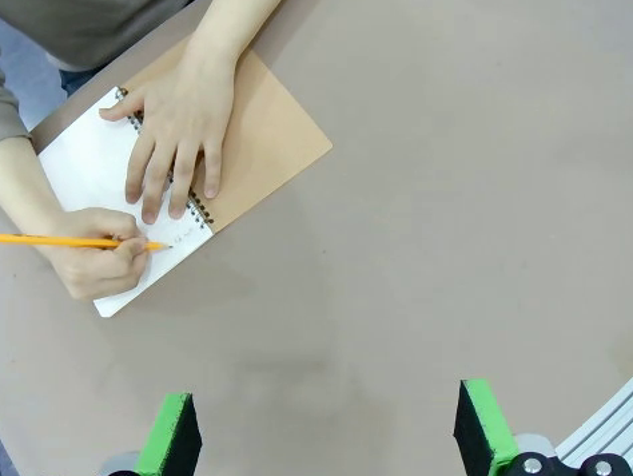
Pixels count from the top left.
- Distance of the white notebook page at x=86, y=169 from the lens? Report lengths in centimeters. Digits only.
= 47.4
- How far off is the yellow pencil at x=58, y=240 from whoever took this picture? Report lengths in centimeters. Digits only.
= 37.9
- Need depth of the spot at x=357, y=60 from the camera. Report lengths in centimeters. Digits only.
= 46.2
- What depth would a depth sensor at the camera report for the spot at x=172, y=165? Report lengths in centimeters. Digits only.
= 44.6
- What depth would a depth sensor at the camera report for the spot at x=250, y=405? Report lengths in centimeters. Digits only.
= 41.6
